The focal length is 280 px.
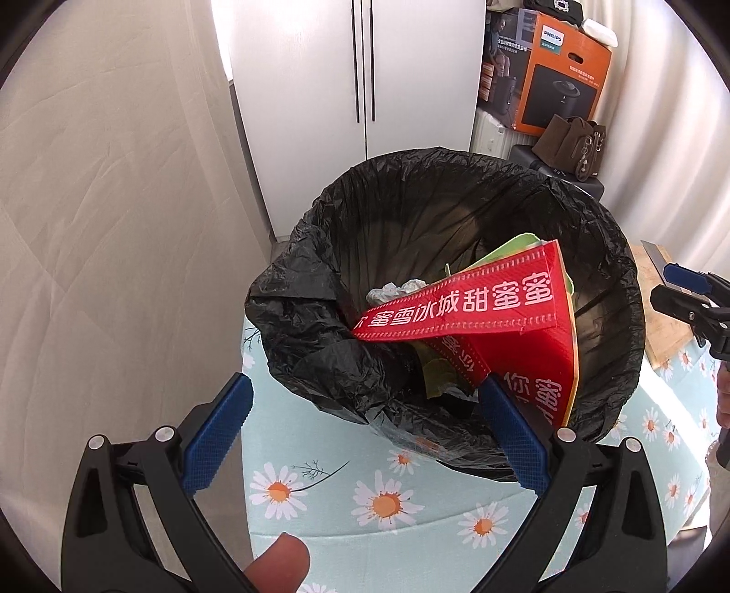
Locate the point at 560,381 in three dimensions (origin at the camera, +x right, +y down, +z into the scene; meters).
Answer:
(0.067, 0.029, 0.076)

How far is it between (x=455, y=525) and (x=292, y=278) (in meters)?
0.267

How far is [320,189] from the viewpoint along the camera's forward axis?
4.040 ft

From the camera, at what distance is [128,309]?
322 mm

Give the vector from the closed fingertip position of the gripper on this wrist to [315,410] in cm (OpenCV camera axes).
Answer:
(-5.1, 8.2, 14.1)

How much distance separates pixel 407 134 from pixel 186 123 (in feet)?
2.928

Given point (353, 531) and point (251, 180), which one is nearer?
point (353, 531)

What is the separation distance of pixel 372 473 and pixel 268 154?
1.194 meters

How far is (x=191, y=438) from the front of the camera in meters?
0.064

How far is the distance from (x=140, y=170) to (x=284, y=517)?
0.560 metres

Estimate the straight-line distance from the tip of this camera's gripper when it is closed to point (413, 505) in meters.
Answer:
0.187

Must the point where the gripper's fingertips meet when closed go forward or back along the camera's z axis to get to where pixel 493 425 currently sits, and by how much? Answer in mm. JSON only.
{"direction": "back", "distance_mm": 40}

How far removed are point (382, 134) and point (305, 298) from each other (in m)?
1.156

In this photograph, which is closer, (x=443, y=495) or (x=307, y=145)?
(x=443, y=495)

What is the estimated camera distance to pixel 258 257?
1.008m

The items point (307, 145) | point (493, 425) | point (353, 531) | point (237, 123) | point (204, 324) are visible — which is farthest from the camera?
point (307, 145)

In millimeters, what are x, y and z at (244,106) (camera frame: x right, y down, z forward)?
(-467, -741, 837)

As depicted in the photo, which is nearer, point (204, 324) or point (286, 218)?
point (204, 324)

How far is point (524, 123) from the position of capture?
78.8 cm

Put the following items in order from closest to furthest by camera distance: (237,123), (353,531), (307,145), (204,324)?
(353,531), (204,324), (237,123), (307,145)

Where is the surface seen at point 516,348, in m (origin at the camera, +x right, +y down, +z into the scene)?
(0.054, 0.018, 0.089)

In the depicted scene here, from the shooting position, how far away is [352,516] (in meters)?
0.207

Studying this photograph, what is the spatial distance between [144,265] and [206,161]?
15.36 inches

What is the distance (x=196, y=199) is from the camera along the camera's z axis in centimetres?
56.9

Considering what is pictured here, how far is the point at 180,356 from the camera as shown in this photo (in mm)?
458

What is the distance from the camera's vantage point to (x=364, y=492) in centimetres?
22.1

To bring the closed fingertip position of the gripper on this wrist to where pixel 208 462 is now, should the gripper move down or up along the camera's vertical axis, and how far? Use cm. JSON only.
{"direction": "down", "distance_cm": 1.7}
